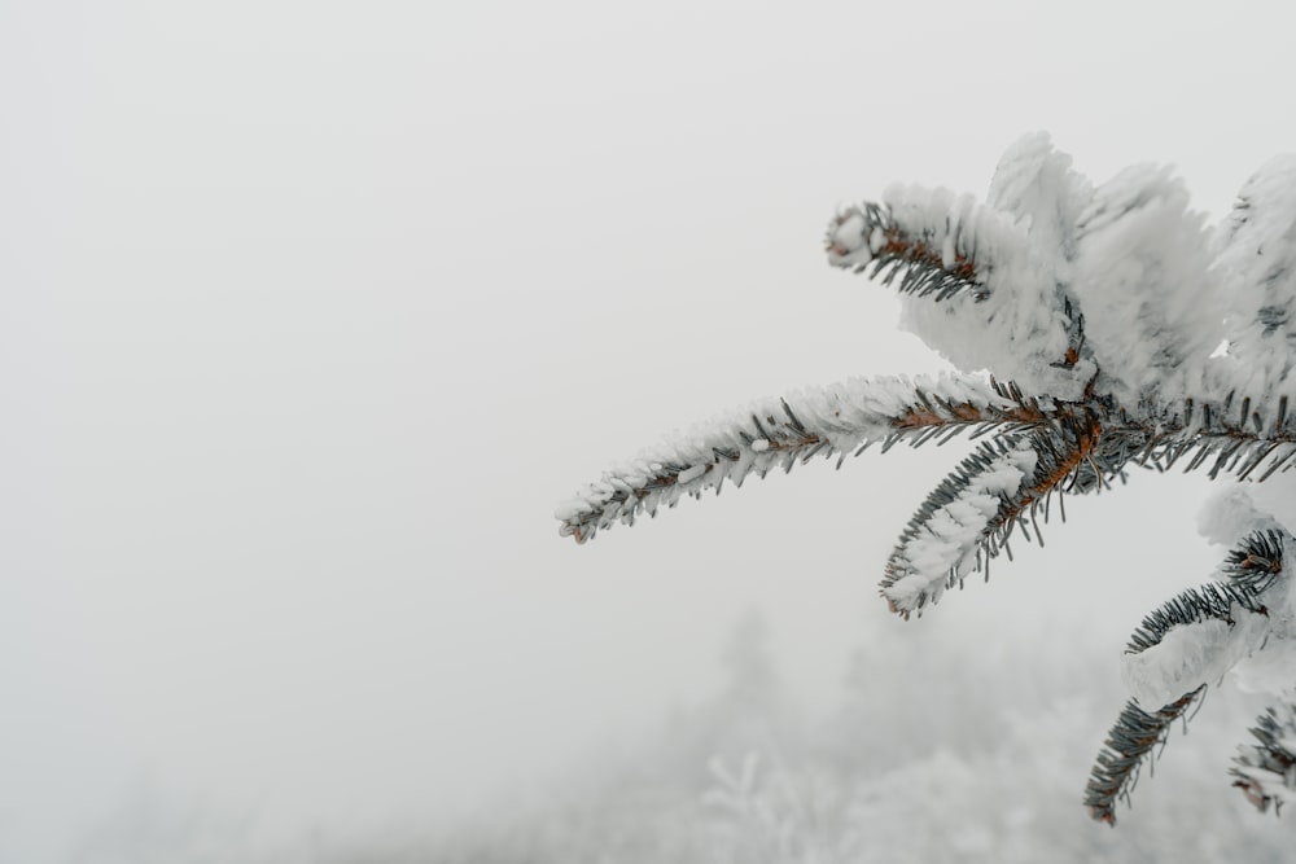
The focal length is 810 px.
I wonder if the pine sprig seen at (796, 442) is further away from the camera than the small branch seen at (1130, 753).
=> no
Distance of the point at (1156, 178) from the lens? No need to be exact. Reply in plain English.
=> That's 17 cm.
For this image, is the camera closer to the point at (1218, 602) or not, when compared with the point at (958, 544)?
=> no
Measure the pine sprig seen at (796, 442) to the small branch seen at (1130, 753), straight line. No need to be exact. Reply in plain English.
=> About 16 cm apart.
how far away is the point at (684, 465) from the camera in this shot
No need to be exact. Reply in plain English.
=> Maybe 20 cm.
